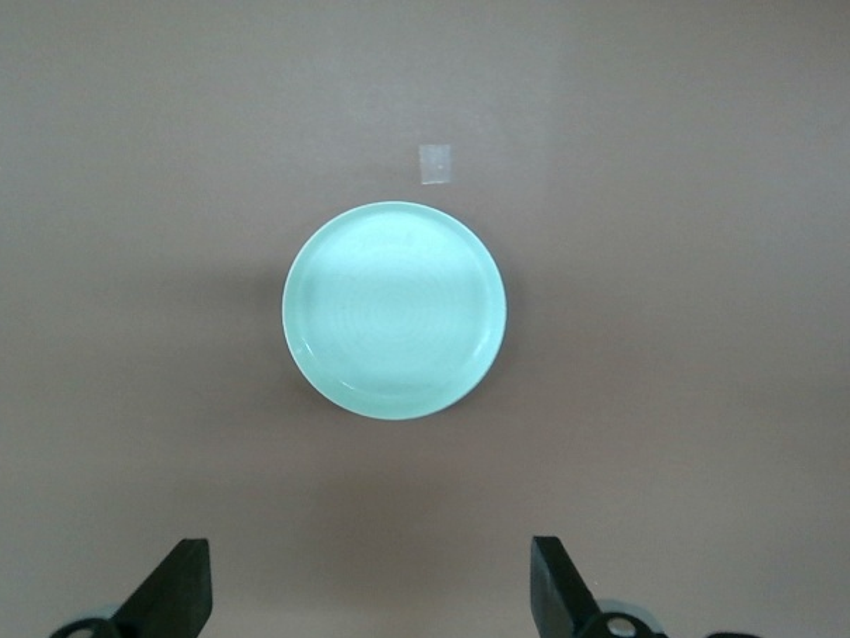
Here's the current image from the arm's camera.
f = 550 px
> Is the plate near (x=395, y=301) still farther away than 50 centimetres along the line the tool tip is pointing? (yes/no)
No.
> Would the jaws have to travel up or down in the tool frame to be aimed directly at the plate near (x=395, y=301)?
Up.
